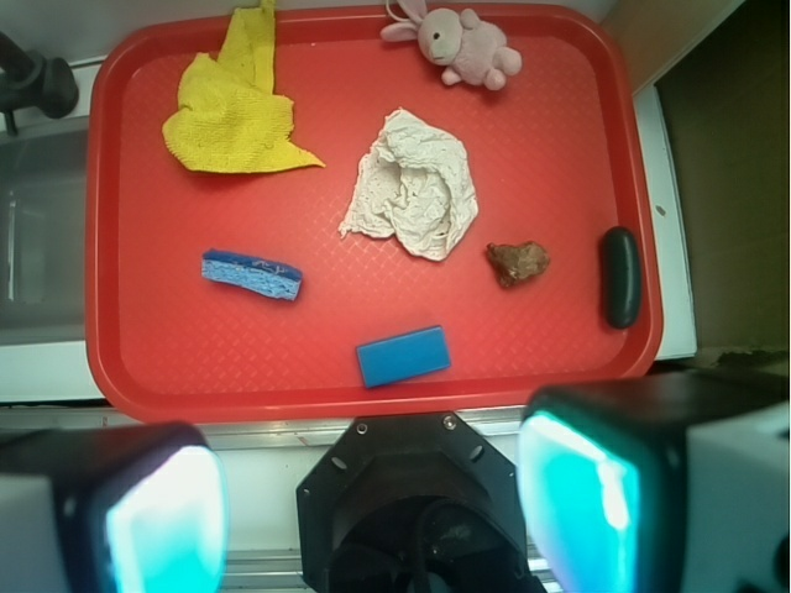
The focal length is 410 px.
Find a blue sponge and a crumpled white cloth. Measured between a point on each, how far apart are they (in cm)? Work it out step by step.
Blue sponge: at (251, 273), depth ≈ 26.4 cm
Crumpled white cloth: at (414, 185), depth ≈ 27.6 cm
Difference across the image ≈ 12.3 cm
Depth difference = 27.6 - 26.4 = 1.2 cm
Total distance = √(difference across the image² + depth difference²) = √(12.3² + 1.2²) = 12.4 cm
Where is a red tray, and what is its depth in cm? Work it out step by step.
Pixel: (136, 371)
Edges: (87, 226), (646, 196)
Size in the image = √((646 - 87)² + (226 - 196)²) = 560 px
True size ≈ 39.9 cm
Depth = focal length × true size / size in the image = 410 × 39.9 / 560 = 29.2 cm
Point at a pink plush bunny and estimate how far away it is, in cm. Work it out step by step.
Pixel: (459, 43)
Edges: (381, 32), (521, 58)
Size in the image = √((521 - 381)² + (58 - 32)²) = 142 px
True size ≈ 10.3 cm
Depth = focal length × true size / size in the image = 410 × 10.3 / 142 = 29.7 cm
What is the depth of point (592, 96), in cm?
30.2
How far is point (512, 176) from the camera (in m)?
0.295
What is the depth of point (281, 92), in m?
0.297
